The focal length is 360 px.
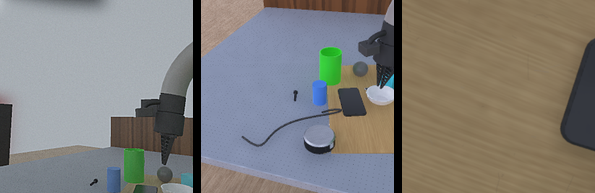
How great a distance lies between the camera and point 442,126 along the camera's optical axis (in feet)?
0.772

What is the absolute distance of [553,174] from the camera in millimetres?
235

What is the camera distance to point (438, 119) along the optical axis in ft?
0.772

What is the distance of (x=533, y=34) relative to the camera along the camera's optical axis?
0.760ft

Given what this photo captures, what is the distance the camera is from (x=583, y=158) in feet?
0.768

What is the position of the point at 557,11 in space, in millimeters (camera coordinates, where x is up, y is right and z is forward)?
(54, 37, 231)

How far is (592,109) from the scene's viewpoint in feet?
0.736

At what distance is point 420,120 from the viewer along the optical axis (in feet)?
0.773

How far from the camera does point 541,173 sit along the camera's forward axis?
9.26 inches

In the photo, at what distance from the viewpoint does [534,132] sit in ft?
0.768
